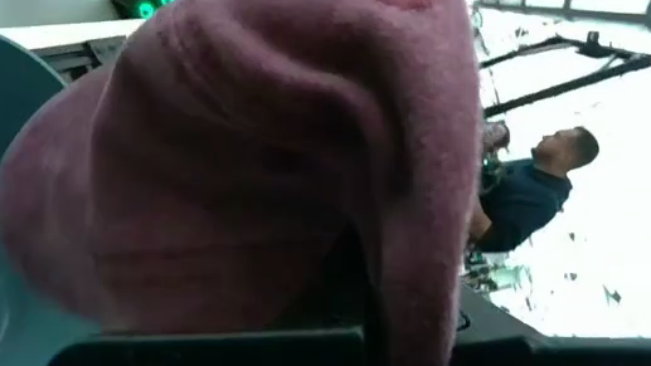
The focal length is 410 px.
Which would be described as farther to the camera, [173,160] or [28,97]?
[28,97]

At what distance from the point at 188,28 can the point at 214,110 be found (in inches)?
0.72

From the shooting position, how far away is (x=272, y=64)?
0.084 m

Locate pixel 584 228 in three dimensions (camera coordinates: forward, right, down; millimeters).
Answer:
(3167, 2091, 366)

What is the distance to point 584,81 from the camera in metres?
1.364

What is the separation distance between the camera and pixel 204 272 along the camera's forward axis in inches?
4.50

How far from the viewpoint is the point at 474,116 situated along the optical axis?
0.235 ft

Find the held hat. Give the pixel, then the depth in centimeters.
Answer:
(267, 152), 9.6 centimeters

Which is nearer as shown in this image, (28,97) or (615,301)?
(28,97)

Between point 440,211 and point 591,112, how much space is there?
3758 mm

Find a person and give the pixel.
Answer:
(532, 196)

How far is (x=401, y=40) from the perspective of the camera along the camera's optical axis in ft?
0.246

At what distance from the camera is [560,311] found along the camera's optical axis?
3.261 m

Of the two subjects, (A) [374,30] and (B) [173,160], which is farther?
(B) [173,160]

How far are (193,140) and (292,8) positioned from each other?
0.132 feet

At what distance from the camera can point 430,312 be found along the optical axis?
64mm

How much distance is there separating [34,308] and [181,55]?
262 millimetres

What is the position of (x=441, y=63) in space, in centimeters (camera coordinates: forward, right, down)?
(7.3, 2.1, -2.2)

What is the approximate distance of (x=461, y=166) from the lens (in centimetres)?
7.1
